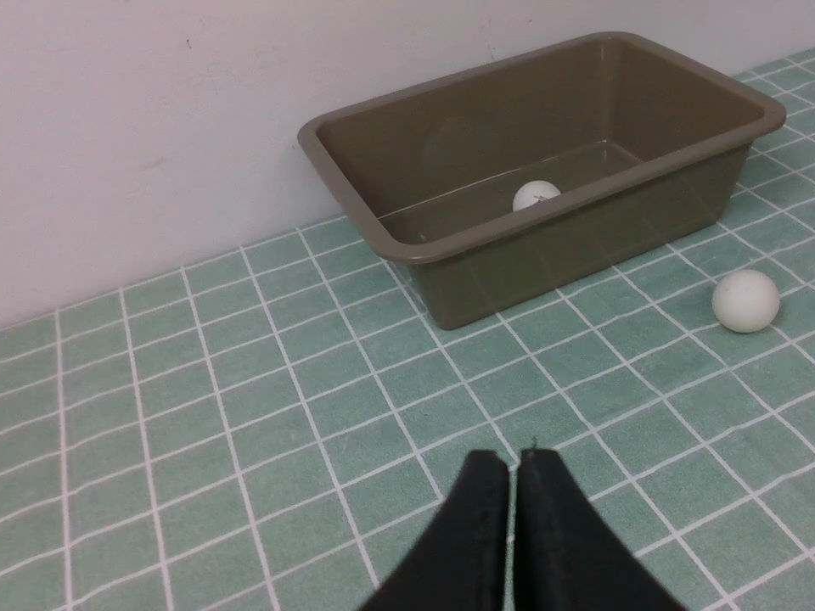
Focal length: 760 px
Would the small matte white ball at 746,291 sit on the right once the photo is rotated through 180 degrees?
[a] yes [b] no

b

Which half of the photo would you search to find the small matte white ball at 746,291, right or left?
[a] right [b] left

a

